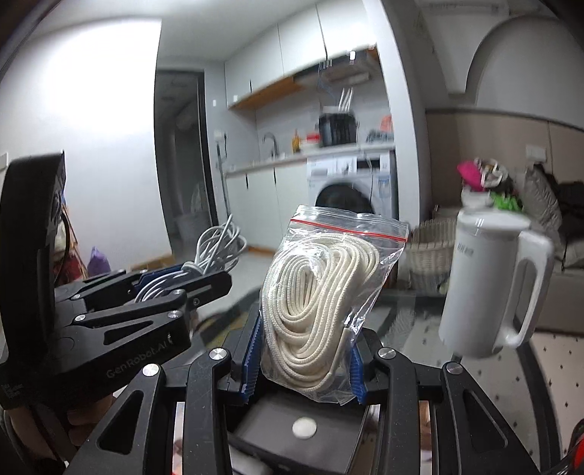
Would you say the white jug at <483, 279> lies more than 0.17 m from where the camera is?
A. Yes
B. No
A
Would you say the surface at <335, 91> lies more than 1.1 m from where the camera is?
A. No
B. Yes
B
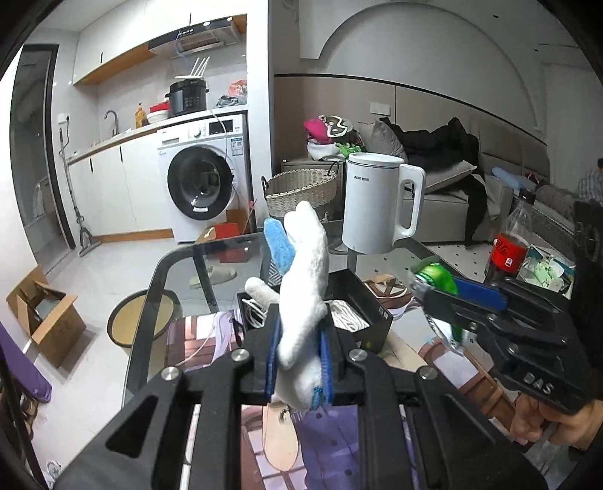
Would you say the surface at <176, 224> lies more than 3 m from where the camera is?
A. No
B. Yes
A
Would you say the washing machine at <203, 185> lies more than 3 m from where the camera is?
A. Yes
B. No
B
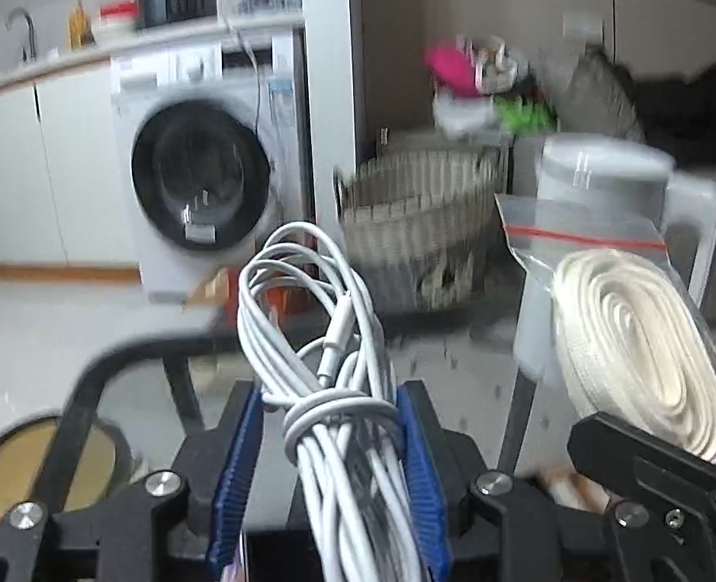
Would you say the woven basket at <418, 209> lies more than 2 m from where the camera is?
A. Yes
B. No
B
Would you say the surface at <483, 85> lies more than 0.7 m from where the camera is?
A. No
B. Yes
B
